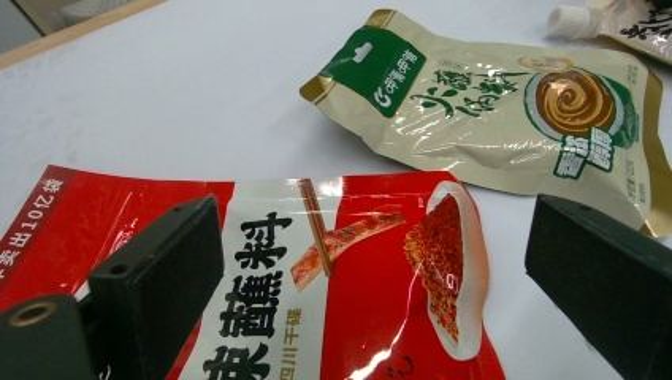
If you measured straight from the red seasoning packet at (357, 315) to the surface at (248, 189) with a ruler, what would you get? -> Approximately 8.8 centimeters.
Does the gap between the lens and the green packet at (492, 111) exceed 36 centimeters? -> Nope.
I need to know which of the surface at (248, 189) and the red seasoning packet at (357, 315) is farther from the camera. -> The surface at (248, 189).
Not the pixel distance, the real one: how far is the surface at (546, 167) from the green packet at (492, 111)? -> Approximately 4.1 centimeters.
Can you measure the surface at (65, 285) to the surface at (393, 301)? -> Approximately 14.6 centimeters.
Taking depth into account, what's the distance between the surface at (393, 303) and the surface at (439, 157)? -> Approximately 8.3 centimeters.
